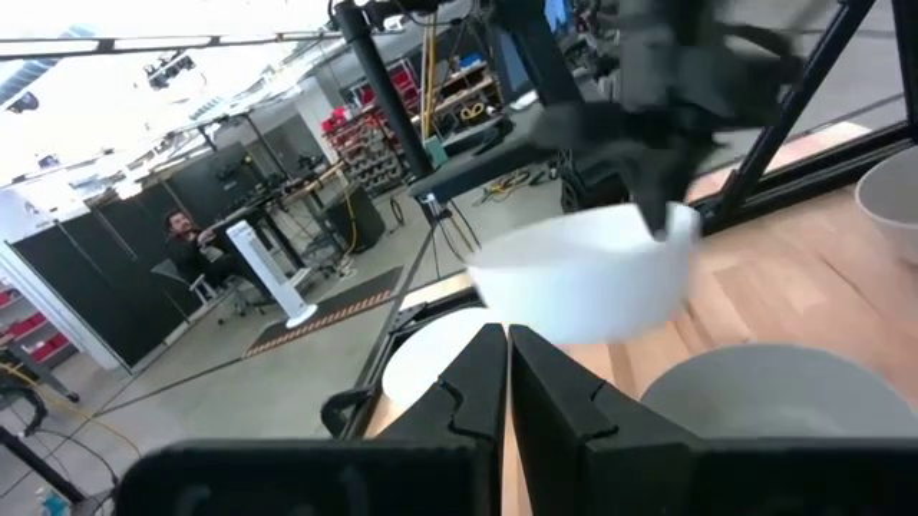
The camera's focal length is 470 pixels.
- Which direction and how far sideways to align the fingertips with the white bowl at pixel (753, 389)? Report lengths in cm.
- 21.0 cm to the right
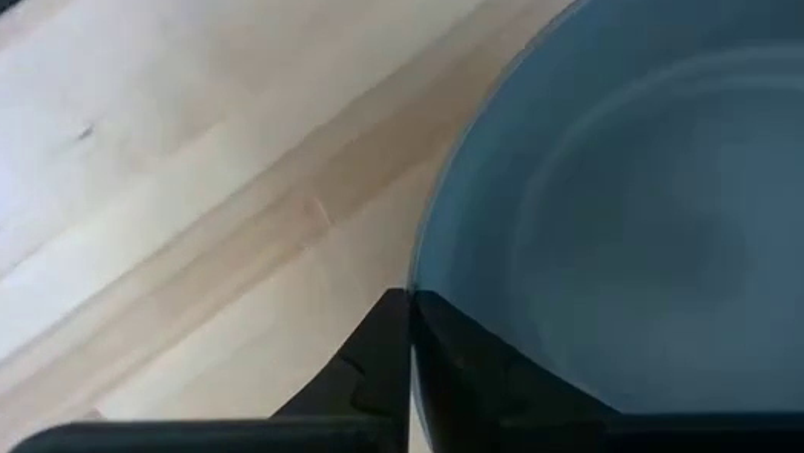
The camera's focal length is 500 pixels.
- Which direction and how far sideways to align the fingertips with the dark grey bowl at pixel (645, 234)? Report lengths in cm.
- 5.8 cm to the right
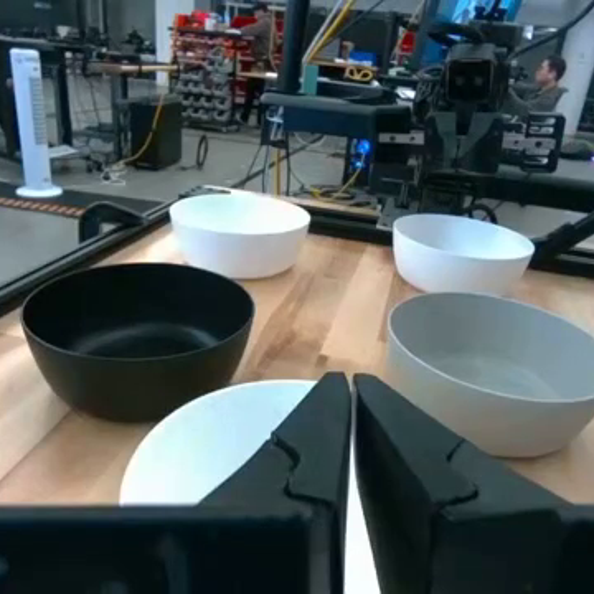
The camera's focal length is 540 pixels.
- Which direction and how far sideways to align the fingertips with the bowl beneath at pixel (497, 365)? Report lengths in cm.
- 16.5 cm to the right
